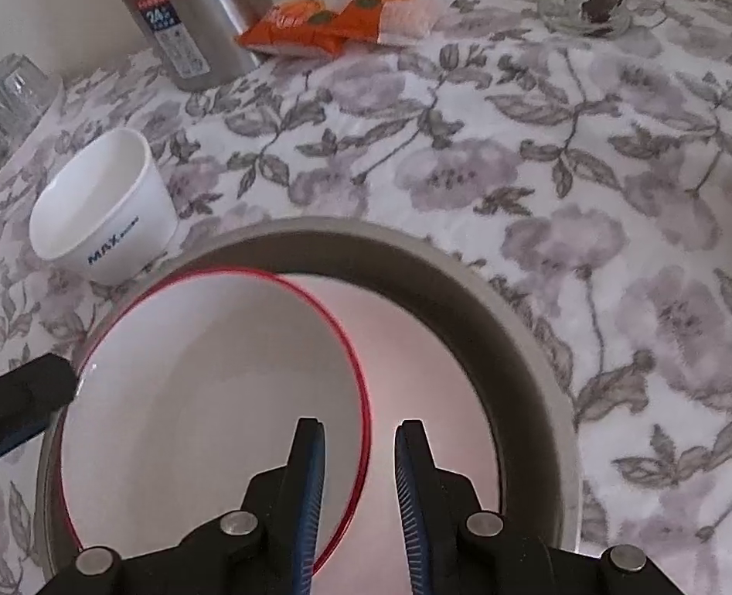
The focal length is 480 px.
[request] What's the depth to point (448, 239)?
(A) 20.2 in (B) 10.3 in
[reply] B
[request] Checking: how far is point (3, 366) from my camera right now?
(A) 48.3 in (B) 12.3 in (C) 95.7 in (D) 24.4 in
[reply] B
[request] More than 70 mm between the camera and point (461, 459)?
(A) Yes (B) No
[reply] A
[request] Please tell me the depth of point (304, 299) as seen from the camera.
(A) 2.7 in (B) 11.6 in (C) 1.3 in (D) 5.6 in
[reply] D
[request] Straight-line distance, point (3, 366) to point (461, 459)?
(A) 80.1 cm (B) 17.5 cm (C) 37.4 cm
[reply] C
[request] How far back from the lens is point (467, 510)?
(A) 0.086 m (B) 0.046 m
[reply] A
